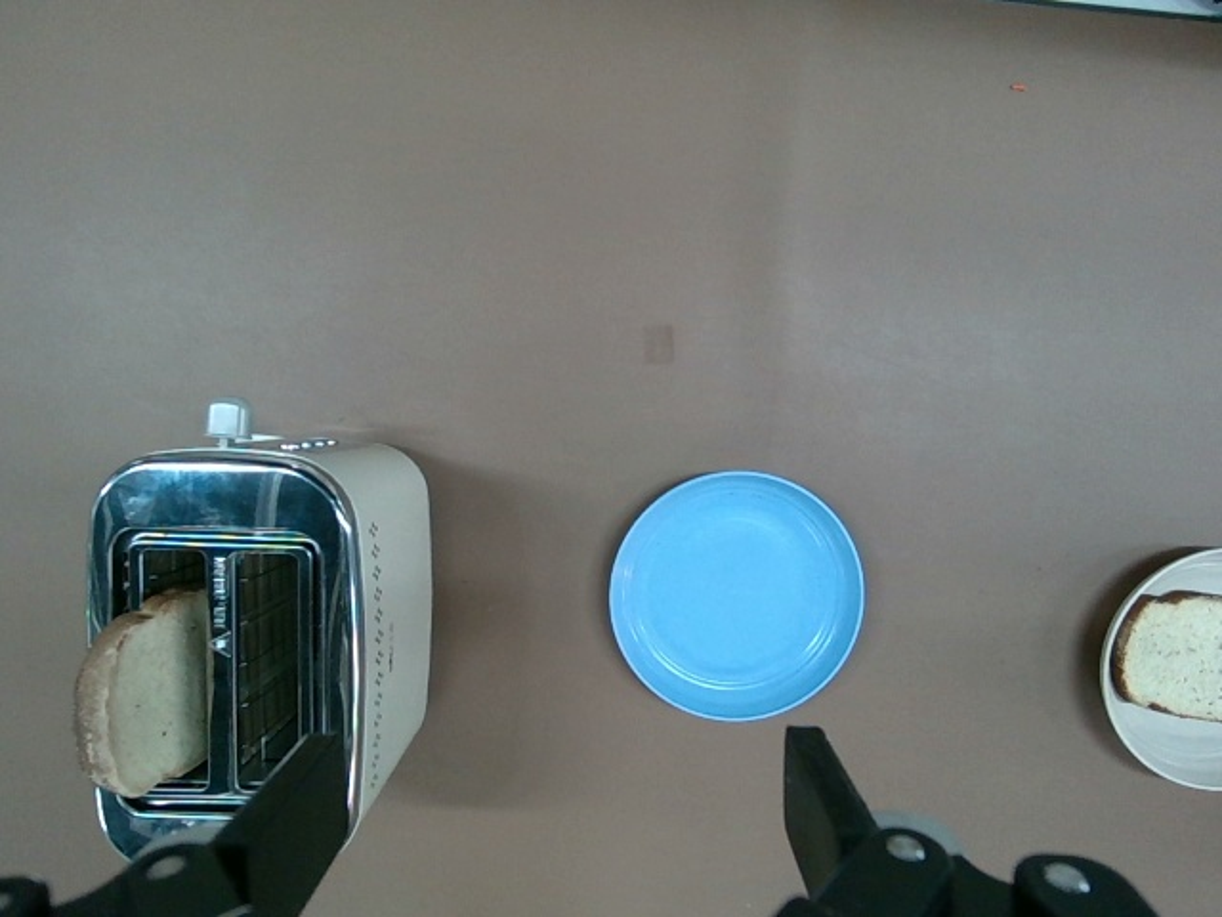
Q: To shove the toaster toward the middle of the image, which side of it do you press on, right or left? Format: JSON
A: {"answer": "left"}
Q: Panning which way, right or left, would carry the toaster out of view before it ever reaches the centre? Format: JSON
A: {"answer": "right"}
